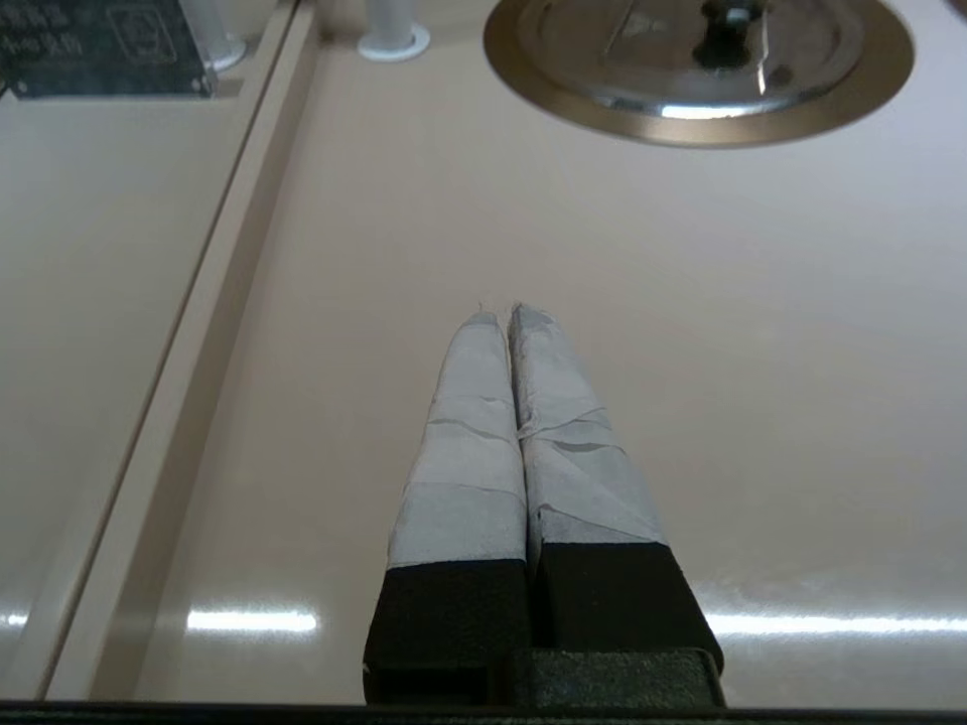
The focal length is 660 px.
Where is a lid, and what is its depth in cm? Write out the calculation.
Position in the image: (638, 49)
Opposite edges: (530, 59), (859, 59)
Size in the image = 859 − 530 = 329 px
Actual size ≈ 22.3 cm
Distance = focal length × actual size / size in the image = 660 × 22.3 / 329 = 44.7 cm
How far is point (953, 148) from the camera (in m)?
0.381
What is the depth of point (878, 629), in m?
0.221
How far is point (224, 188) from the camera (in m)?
0.355
